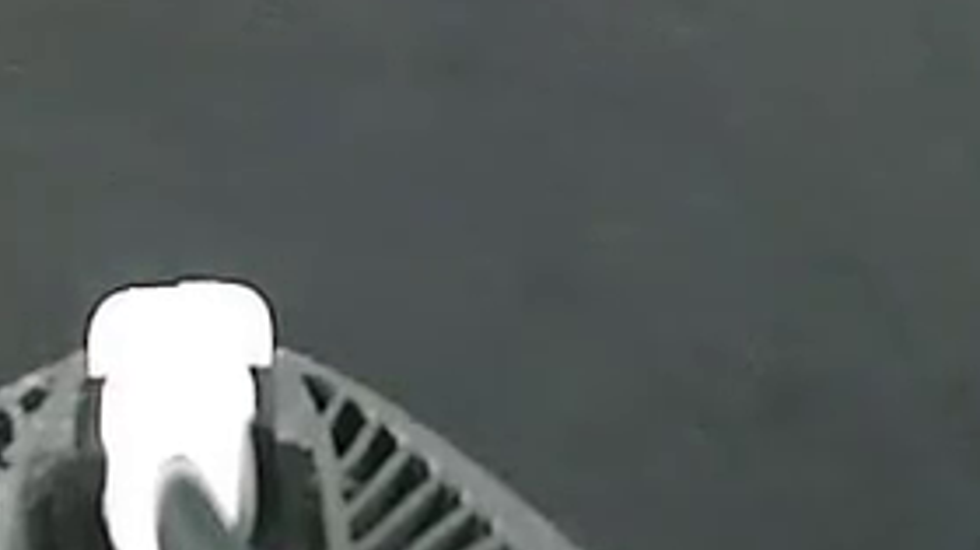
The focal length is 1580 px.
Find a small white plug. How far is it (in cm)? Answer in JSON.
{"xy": [183, 373], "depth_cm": 12.6}
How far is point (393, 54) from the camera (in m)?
0.348
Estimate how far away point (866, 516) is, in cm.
27.8
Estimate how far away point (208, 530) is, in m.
0.110
